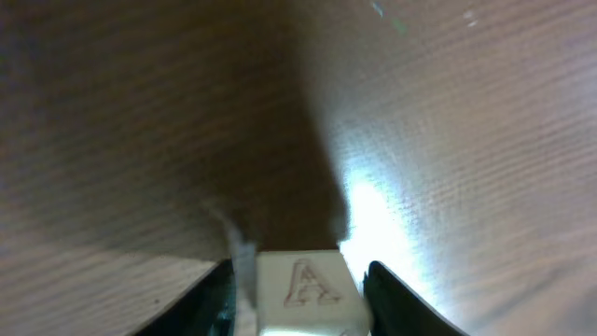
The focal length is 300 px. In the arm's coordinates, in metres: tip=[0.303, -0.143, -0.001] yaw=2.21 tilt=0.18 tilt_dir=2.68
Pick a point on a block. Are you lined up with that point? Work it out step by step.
Block: at (312, 304)
Where the gripper would land: (297, 275)
Offset right in the picture ≈ 0.002 m
Offset up in the picture ≈ 0.003 m
Picture right, in the arm's axes = (cos(yaw), sin(yaw)) = (cos(2.21), sin(2.21)) = (-0.597, 0.803)
Picture up, in the arm's axes = (-sin(yaw), cos(yaw)) = (-0.803, -0.597)
Move = offset right · picture right + offset up · picture up = 0.002 · (-0.597, 0.803) + 0.003 · (-0.803, -0.597) = (-0.004, 0.000) m
Goal = tip + move = (0.303, -0.143) + (-0.004, 0.000) = (0.299, -0.143) m
Distance to move = √((-0.004)² + 0.000²) = 0.004 m
Lined up (within 0.02 m)? 0.004 < 0.02, so yes
